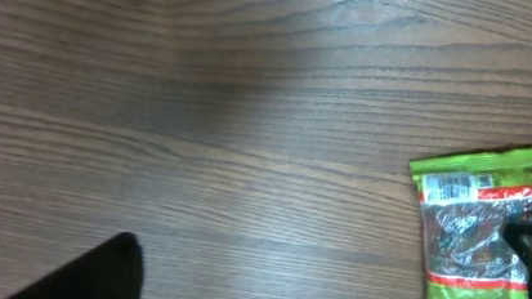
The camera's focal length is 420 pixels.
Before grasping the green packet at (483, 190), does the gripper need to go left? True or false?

false

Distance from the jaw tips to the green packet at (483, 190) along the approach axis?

It's 19.5 cm.

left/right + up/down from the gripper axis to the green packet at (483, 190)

Shift 12.1 cm right and 12.8 cm down.

